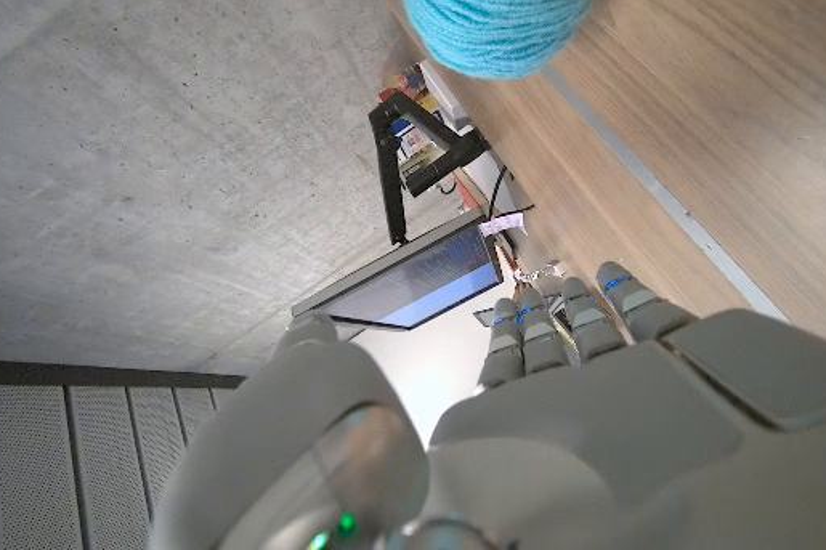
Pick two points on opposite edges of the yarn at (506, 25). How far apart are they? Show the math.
Physical size: about 9.1 cm
Opposite edges: (413, 25), (578, 25)
Size in the image = 578 - 413 = 165 px
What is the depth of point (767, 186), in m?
0.185
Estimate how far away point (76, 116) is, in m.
0.777
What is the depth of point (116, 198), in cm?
95.1
